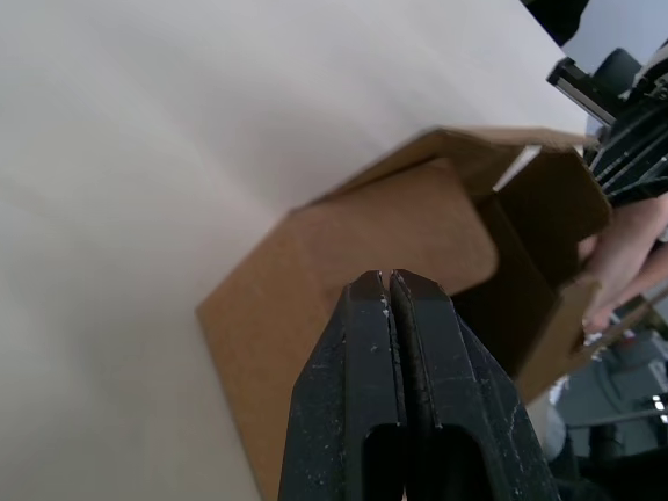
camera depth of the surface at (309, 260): 0.11 m
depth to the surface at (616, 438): 0.58 m
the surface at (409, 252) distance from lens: 0.12 m
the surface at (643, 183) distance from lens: 0.16 m
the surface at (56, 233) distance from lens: 0.14 m
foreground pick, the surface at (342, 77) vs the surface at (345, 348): the surface at (345, 348)
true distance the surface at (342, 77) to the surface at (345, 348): 0.24 m
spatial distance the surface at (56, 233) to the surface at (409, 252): 0.11 m
